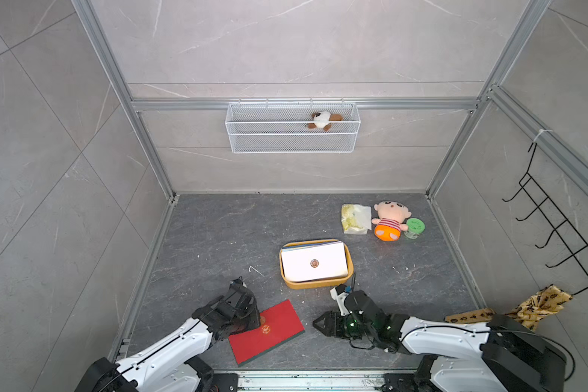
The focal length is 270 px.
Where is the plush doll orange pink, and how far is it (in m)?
(389, 225), 1.043 m
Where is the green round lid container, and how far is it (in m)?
(416, 226), 1.049 m
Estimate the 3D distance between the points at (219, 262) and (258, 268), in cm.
14.7
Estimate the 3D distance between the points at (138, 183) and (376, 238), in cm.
92.8
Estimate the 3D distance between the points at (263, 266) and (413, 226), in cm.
59.3
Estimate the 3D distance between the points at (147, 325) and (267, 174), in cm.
71.2
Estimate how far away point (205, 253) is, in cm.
103.3
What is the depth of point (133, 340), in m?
0.841
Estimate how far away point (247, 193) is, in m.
1.260
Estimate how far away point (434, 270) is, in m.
0.986
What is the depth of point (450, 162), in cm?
110.8
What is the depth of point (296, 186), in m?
1.244
